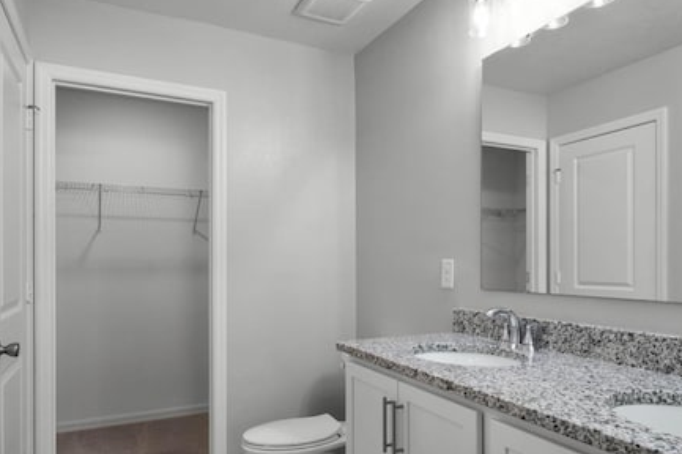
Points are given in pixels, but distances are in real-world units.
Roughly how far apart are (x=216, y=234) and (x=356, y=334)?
97 centimetres

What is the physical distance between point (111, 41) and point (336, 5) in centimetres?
108

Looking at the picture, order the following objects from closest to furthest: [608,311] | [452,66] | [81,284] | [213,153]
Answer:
[608,311] < [452,66] < [213,153] < [81,284]

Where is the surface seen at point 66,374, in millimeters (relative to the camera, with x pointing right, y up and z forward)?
(-1853, -1005, 3684)

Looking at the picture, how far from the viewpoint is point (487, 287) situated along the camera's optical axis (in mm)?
2048

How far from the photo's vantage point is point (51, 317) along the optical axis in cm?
240

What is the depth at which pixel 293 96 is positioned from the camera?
2976mm

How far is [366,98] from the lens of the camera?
298 centimetres

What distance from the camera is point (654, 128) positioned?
143 centimetres

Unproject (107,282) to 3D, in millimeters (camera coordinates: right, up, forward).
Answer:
(-1632, -399, 3831)

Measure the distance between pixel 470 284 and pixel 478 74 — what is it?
85cm

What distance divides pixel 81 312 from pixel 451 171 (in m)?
2.82

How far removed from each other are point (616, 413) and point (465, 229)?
1220 millimetres

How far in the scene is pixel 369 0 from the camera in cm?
247

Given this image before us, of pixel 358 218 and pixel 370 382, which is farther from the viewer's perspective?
pixel 358 218

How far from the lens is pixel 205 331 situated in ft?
13.4

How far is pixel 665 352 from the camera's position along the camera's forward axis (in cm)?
134

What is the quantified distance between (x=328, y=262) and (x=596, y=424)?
216 cm

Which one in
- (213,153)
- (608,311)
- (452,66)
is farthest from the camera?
(213,153)

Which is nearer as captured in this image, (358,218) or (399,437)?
(399,437)

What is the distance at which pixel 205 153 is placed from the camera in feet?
13.6

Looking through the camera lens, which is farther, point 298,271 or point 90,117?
point 90,117

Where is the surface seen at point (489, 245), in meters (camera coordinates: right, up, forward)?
(0.58, -0.07, 2.04)
